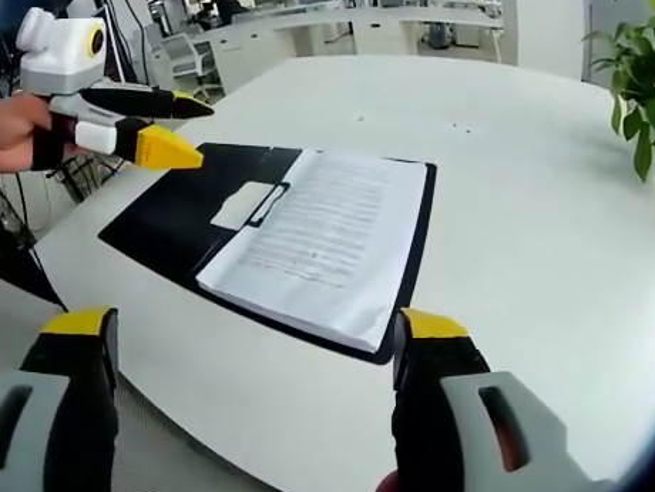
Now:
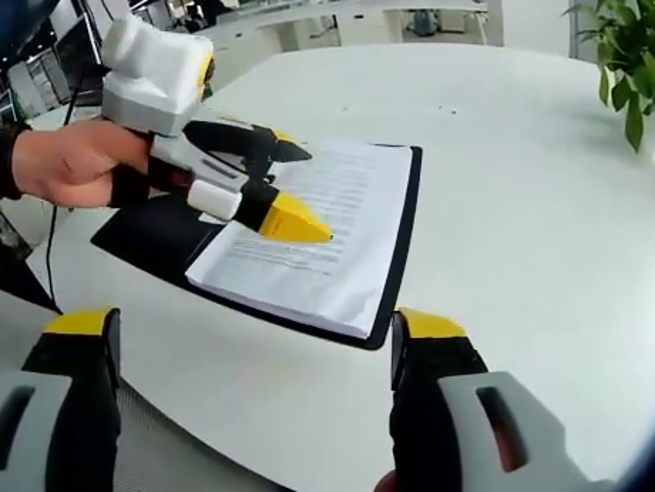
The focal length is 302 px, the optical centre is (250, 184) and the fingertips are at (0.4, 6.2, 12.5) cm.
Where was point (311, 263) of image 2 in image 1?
[324, 275]
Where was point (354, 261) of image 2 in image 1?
[366, 276]
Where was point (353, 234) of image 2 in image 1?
[367, 249]
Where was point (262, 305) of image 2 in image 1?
[273, 314]
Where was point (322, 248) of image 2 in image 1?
[335, 261]
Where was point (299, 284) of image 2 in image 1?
[312, 295]
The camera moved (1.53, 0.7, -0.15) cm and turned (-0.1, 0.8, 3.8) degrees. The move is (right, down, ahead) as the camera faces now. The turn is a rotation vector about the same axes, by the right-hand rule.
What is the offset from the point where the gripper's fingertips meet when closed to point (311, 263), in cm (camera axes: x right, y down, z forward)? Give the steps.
Same point in image 1: (324, 275)
Lens distortion: too large to triangulate
Depth by eye ≈ 30.2 cm
Right of the camera ≈ 6.3 cm
Down from the camera ≈ 8.2 cm
Offset = (right, down, depth) - fingertips = (6.3, 8.2, 30.2) - (0.4, 6.2, 12.5) = (5.9, 2.0, 17.7) cm
If I closed now, would that point be between the fingertips? no
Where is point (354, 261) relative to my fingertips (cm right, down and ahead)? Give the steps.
Same point in image 1: (366, 276)
Lens distortion: too large to triangulate
Depth by eye ≈ 28.3 cm
Right of the camera ≈ 10.4 cm
Down from the camera ≈ 7.7 cm
Offset = (right, down, depth) - fingertips = (10.4, 7.7, 28.3) - (0.4, 6.2, 12.5) = (10.0, 1.5, 15.8) cm
If I closed now, would that point be between the fingertips? no
